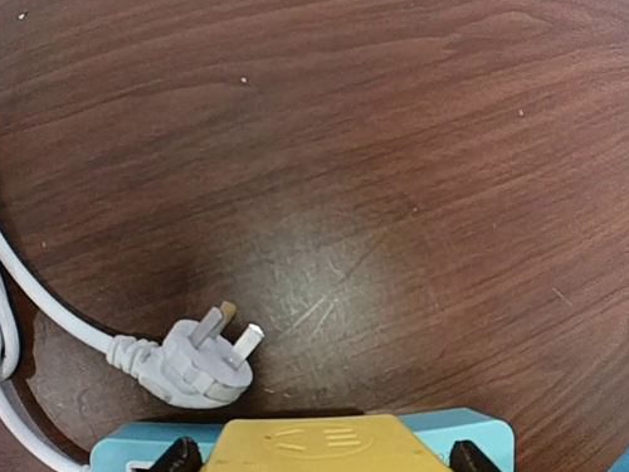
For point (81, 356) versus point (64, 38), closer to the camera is point (81, 356).
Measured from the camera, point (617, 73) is 232 millimetres away.
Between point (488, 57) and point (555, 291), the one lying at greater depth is point (488, 57).
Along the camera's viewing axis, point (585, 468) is 167 millimetres out.
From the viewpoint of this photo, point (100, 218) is 172 millimetres away.
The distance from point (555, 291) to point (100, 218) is 219 millimetres.
